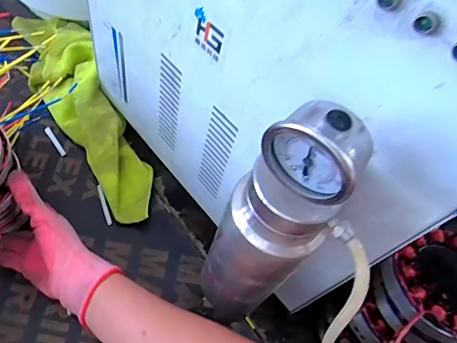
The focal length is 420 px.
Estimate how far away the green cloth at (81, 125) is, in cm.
58.8
